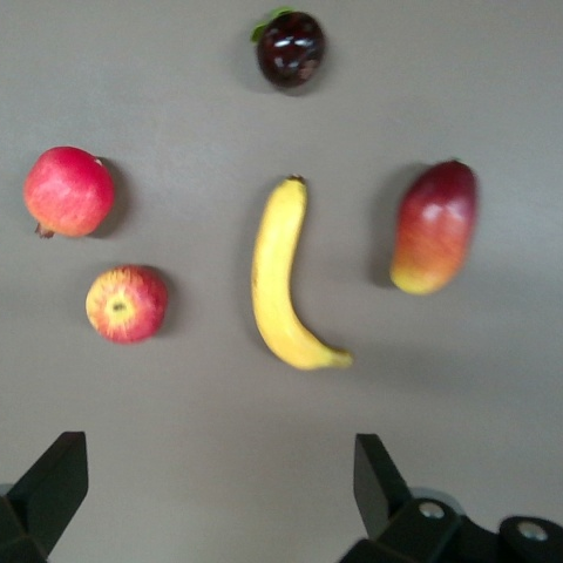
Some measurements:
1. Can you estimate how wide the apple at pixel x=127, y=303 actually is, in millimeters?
72 millimeters
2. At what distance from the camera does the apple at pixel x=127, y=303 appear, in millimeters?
406 millimeters
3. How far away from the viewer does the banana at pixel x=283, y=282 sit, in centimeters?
42.2 centimeters
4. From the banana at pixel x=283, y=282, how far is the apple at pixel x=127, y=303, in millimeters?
142 millimeters
